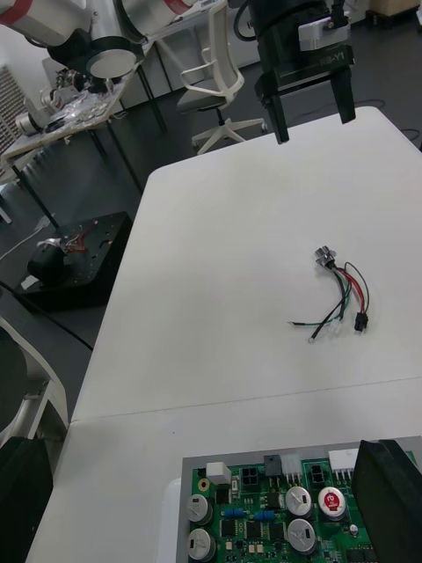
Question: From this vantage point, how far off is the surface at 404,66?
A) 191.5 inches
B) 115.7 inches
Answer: B

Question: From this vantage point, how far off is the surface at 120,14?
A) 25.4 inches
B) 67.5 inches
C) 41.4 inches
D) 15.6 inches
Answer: D

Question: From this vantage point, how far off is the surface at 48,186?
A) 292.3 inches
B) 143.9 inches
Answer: B

